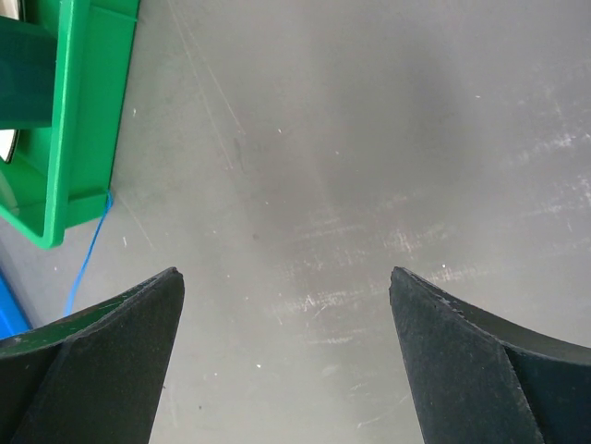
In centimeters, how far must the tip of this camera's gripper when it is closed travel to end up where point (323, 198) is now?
10.5

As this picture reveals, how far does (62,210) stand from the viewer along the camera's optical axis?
11.37 inches

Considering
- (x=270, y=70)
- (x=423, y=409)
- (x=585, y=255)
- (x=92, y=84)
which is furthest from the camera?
(x=92, y=84)

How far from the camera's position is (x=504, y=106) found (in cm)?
18.5

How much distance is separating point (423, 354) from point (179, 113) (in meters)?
0.247

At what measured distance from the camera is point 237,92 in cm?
25.3

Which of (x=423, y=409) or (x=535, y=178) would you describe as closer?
(x=423, y=409)

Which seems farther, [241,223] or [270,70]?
[241,223]

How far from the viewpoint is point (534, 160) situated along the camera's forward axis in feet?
0.606

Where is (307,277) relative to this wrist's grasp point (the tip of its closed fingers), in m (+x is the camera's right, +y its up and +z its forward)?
(0.012, -0.019, 0.117)

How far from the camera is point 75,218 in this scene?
1.028 ft

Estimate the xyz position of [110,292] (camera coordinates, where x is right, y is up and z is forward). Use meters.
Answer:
(-0.197, -0.072, 0.383)

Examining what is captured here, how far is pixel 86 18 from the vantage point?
230 mm

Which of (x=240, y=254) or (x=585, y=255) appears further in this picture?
(x=240, y=254)

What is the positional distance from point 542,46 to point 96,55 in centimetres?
27.5

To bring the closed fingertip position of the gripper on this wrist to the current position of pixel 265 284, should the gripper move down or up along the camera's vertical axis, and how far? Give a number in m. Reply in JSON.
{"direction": "down", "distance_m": 0.026}

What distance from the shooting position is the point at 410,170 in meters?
0.214

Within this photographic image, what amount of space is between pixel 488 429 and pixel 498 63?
0.175 meters

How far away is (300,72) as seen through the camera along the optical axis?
0.229 metres

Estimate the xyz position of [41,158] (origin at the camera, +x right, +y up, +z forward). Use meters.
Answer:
(-0.263, 0.069, 0.371)

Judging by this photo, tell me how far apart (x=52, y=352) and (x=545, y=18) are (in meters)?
0.228

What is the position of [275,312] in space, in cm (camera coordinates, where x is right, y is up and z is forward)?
(-1.6, -6.9, 28.7)

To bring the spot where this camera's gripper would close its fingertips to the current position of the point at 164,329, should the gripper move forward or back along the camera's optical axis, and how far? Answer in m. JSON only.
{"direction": "back", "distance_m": 0.024}

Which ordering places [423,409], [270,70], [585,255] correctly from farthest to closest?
1. [270,70]
2. [585,255]
3. [423,409]

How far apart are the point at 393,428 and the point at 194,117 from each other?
0.905 feet

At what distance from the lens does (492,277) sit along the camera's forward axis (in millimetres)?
208

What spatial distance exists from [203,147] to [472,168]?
18.9 cm
